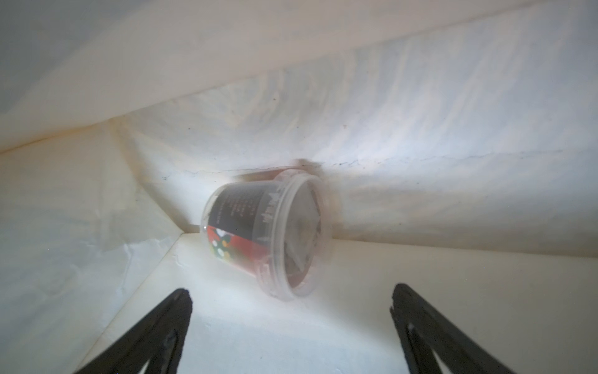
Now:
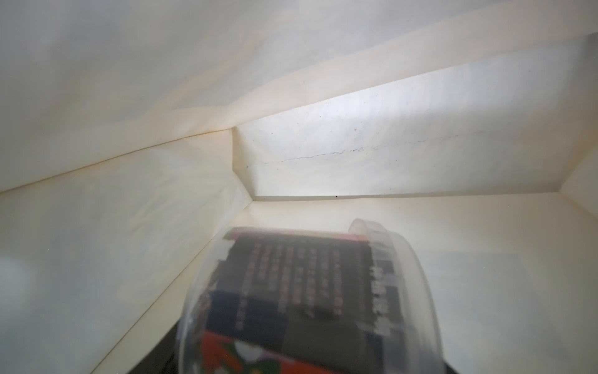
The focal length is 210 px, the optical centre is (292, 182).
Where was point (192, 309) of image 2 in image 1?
moved
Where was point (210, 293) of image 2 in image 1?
moved
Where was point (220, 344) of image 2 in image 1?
on the gripper
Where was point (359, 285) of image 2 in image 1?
moved
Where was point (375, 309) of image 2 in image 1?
moved
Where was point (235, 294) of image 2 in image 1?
moved
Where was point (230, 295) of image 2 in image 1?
moved
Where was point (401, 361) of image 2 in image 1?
on the gripper
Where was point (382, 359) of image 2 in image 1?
on the gripper
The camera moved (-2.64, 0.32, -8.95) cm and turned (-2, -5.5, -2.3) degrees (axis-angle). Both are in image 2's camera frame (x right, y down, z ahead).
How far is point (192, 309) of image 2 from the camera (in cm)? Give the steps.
In image 1: it moved, so can't triangulate
Estimated depth ≈ 6.6 cm
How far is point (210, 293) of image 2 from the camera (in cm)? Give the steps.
In image 1: it moved, so can't triangulate
Estimated depth ≈ 6.6 cm
